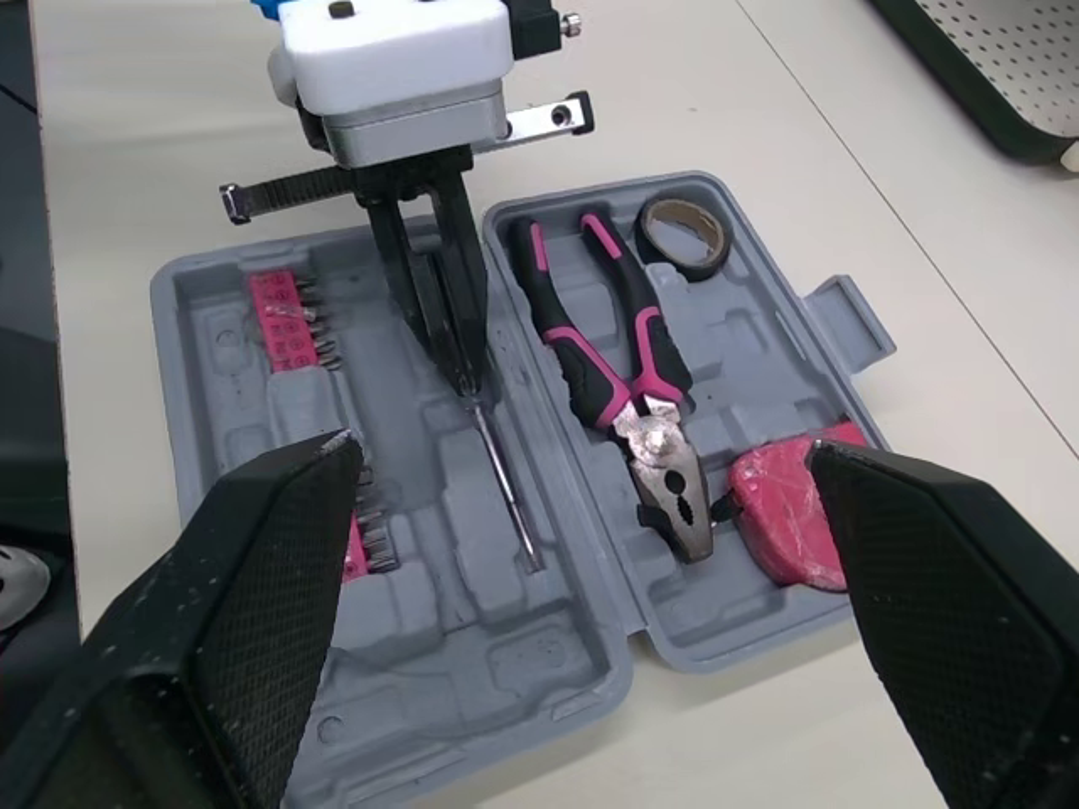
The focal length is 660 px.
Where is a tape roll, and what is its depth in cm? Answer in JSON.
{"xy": [680, 235], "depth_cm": 30.5}
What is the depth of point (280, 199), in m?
0.214
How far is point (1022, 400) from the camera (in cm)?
30.1
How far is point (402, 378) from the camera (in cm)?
24.4
